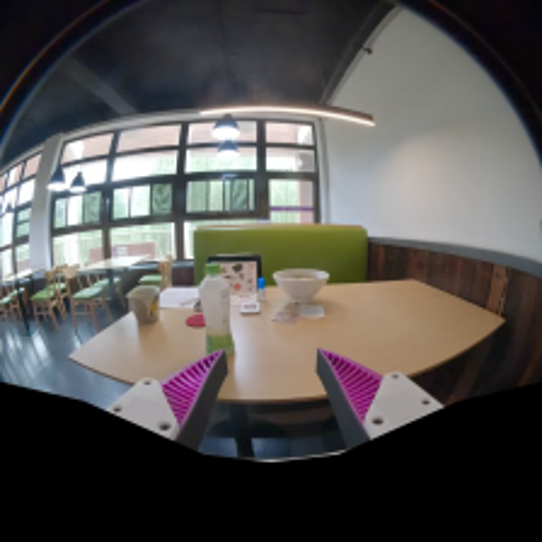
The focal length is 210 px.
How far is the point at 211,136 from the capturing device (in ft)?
9.404

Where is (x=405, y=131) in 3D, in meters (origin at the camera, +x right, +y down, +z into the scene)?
(1.025, -1.058, 1.089)

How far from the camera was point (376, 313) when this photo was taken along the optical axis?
1.944 feet

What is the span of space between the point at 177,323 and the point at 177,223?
2858mm

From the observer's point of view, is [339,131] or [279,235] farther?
[339,131]

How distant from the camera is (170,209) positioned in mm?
2940

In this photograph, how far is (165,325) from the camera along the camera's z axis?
53.9 cm

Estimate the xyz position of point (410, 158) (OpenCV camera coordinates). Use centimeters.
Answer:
(102.6, -82.6, 113.9)

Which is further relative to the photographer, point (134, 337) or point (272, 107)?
point (272, 107)

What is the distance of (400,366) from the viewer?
0.313 meters

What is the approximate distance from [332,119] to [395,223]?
6.840 feet

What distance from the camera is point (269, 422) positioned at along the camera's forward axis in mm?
1048

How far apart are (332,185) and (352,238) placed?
5.535 ft

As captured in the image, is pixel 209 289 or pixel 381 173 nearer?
pixel 209 289

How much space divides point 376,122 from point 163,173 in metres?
3.024

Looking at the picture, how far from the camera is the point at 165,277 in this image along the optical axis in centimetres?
199.9

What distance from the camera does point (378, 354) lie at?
1.219 ft

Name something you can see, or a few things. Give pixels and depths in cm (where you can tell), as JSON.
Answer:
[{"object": "pale bowl", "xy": [301, 286], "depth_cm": 67.0}, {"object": "small grey cup", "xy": [143, 306], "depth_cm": 51.5}, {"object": "dark floor", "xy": [37, 352]}, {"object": "green sofa", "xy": [286, 248], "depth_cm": 148.9}, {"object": "wooden wall panel", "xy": [460, 274]}, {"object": "wooden table", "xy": [315, 347]}]
